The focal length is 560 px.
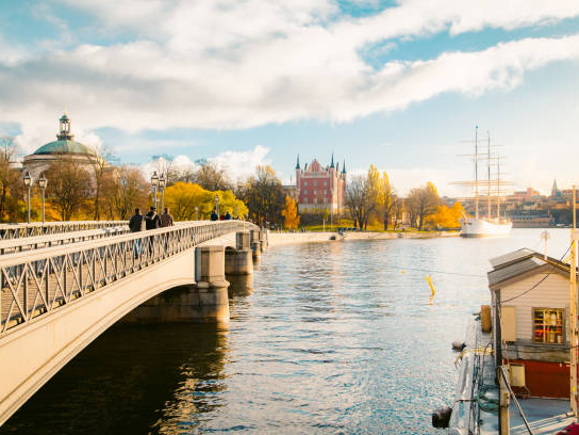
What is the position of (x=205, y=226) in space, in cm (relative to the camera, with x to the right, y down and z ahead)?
(-466, 51, 3094)

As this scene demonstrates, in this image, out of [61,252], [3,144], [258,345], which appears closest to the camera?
[61,252]

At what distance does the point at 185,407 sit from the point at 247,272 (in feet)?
104

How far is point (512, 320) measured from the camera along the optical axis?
14.1 meters

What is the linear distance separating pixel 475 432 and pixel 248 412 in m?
5.74

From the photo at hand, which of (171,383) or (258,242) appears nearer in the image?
(171,383)

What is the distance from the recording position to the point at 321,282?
41716 millimetres

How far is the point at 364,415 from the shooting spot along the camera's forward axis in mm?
14176

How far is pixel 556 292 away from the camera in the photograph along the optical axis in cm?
1411

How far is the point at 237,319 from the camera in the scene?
86.1 ft

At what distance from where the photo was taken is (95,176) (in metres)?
61.7

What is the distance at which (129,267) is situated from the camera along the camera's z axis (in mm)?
14516

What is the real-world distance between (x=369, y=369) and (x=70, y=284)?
10.2m

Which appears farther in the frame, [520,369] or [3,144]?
[3,144]

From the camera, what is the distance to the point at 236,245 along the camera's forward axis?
49.8 m

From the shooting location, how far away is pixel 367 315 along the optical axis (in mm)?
28011

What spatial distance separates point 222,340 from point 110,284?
1003 cm

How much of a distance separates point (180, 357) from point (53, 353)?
10.4 metres

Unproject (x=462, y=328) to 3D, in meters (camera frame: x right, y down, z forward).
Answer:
(7.65, 4.93, 24.82)

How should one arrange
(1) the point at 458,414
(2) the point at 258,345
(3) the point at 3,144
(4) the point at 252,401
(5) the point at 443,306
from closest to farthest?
1. (1) the point at 458,414
2. (4) the point at 252,401
3. (2) the point at 258,345
4. (5) the point at 443,306
5. (3) the point at 3,144

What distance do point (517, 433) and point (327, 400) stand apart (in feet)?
18.4

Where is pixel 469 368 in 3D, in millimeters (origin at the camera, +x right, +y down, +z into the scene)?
(5112, 4272, 15900)
